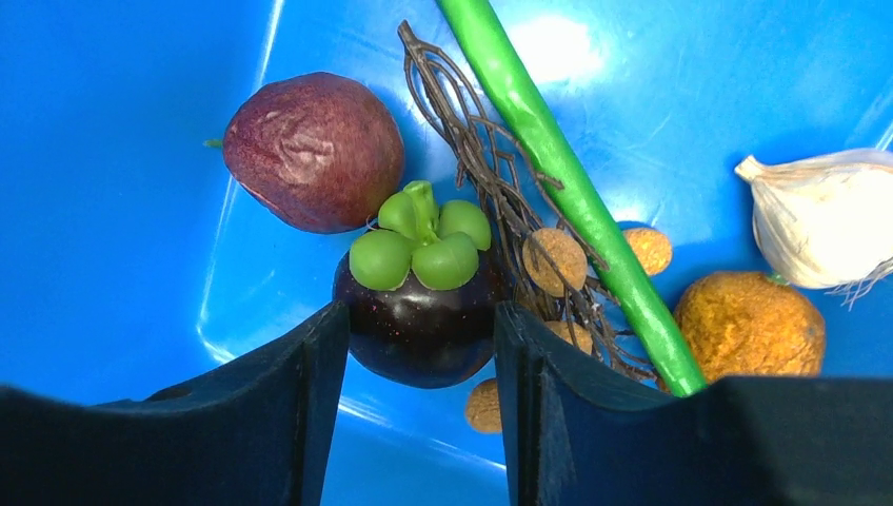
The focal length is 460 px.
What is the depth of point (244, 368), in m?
0.089
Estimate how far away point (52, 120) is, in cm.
12.1
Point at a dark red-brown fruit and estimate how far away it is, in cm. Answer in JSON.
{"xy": [314, 155], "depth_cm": 14.1}
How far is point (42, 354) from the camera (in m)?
0.150
